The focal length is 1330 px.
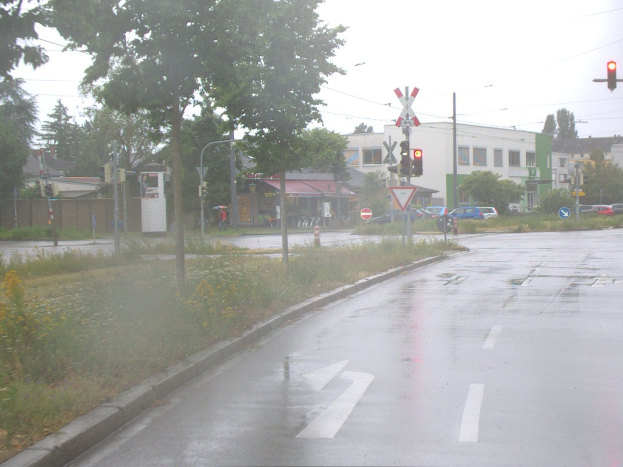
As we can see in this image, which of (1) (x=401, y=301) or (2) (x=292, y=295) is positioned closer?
(2) (x=292, y=295)

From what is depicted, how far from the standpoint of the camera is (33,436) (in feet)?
26.5

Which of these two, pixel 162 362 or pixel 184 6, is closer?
pixel 162 362

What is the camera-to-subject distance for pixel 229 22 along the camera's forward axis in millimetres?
17163

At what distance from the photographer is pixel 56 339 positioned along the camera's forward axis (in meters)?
11.0

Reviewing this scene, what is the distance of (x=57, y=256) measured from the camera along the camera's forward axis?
3475 centimetres

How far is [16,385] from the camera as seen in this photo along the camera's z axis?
373 inches

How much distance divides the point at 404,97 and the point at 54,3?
3161cm

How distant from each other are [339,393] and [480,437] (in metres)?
2.31

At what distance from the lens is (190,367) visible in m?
12.0

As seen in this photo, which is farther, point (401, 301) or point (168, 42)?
point (401, 301)

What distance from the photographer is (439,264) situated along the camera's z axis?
34575 millimetres

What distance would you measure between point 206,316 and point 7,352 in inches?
168

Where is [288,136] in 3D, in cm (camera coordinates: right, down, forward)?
(-43, -178, 2455)

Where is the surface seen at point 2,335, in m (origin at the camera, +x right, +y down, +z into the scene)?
(-2.40, 0.79, 10.38)

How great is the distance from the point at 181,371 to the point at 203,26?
6.41 metres

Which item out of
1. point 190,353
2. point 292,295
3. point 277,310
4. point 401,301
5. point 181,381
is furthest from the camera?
point 401,301

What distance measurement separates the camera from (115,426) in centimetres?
884

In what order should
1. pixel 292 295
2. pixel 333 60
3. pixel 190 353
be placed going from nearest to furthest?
1. pixel 190 353
2. pixel 292 295
3. pixel 333 60

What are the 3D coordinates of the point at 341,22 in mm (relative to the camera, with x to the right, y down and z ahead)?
(533, -3699, 23521)

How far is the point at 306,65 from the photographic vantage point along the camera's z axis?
23573 mm

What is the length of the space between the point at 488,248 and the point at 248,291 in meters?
25.9

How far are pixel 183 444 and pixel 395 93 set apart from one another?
111ft
